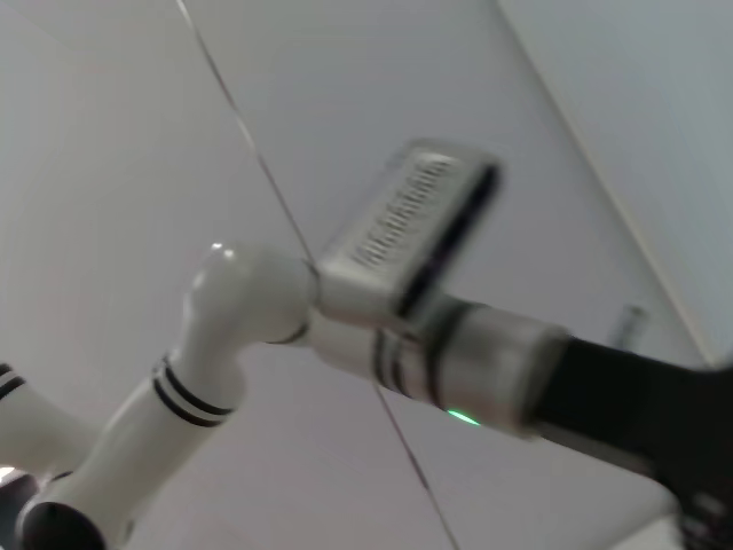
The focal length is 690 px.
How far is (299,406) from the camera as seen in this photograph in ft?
2.787

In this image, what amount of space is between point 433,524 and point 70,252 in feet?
1.804

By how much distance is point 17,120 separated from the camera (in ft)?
2.848

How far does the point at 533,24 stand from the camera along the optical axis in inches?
36.09

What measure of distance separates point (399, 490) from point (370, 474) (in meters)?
0.040

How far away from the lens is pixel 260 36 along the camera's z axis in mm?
917

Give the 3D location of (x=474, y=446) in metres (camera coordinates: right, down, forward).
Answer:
(0.125, 0.211, 0.863)

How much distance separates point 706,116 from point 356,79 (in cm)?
42.6

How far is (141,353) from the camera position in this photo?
0.840m

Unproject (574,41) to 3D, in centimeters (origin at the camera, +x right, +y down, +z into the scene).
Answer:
(24.7, -29.1, 86.5)

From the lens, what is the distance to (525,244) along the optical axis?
91.1cm

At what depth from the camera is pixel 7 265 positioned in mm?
839

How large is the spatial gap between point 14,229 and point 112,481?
20.25 inches

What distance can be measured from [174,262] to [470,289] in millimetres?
375

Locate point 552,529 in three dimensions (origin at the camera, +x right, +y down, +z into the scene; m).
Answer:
(0.218, 0.310, 0.855)

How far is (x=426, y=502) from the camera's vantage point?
846mm

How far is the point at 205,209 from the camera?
2.877ft

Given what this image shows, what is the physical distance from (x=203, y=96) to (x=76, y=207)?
211 millimetres
